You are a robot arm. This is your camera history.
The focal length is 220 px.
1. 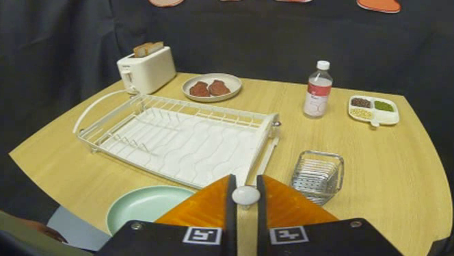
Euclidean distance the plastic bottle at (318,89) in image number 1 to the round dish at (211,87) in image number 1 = 14.7 in
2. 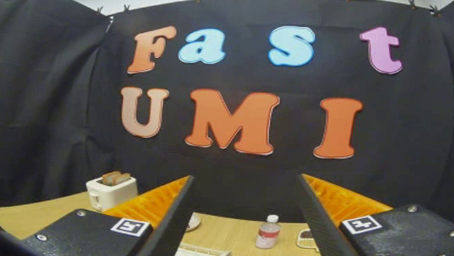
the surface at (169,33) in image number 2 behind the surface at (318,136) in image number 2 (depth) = 7.1 in
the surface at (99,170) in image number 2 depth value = 41.6 in
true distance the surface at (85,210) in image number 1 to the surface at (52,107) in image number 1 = 34.4 in
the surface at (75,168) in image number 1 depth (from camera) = 18.9 in
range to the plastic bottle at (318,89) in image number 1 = 20.6 in
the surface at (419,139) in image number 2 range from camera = 26.9 in
